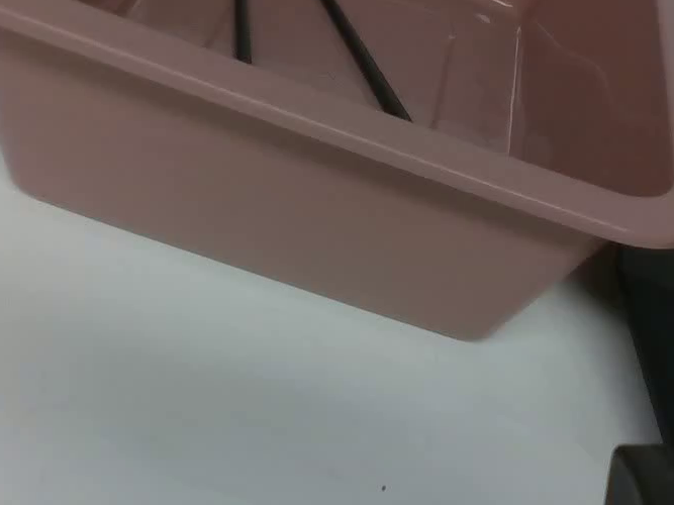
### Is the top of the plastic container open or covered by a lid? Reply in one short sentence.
The top of the container is open.

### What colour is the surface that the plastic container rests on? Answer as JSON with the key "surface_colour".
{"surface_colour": "white"}

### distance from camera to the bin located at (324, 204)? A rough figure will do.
0.25 m.

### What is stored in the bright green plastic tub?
No green tub; it's pinkish.

